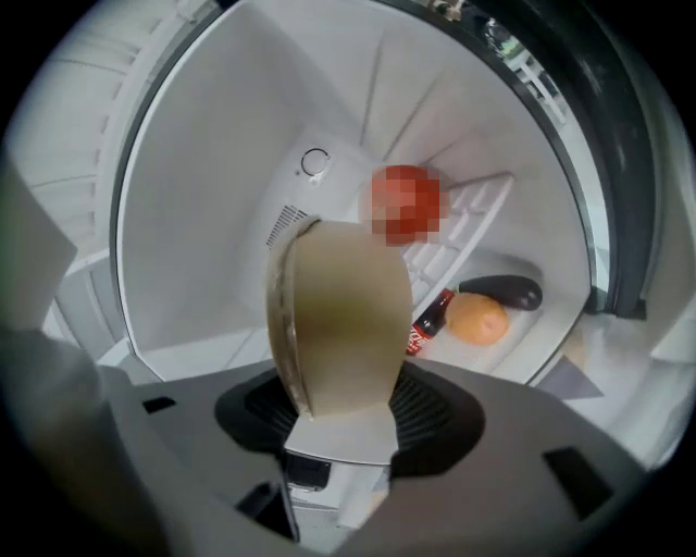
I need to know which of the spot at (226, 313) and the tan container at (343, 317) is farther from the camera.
The spot at (226, 313)
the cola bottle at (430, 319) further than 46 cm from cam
No
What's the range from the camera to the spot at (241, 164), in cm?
About 16.1 cm
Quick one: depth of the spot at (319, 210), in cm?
About 25.0 cm
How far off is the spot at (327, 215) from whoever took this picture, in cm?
About 25.1 cm
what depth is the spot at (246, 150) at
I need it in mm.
About 151 mm
